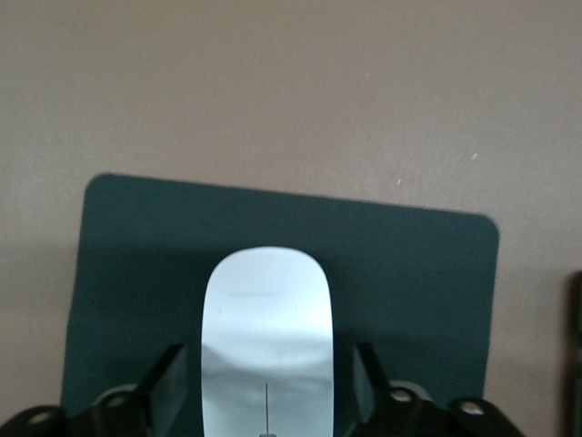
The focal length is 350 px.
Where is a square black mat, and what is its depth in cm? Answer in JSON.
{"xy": [409, 274], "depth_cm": 17.0}
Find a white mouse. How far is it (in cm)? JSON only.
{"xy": [265, 329], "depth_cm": 15.1}
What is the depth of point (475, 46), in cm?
16.9
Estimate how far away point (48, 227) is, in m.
0.171
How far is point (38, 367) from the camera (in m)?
0.172
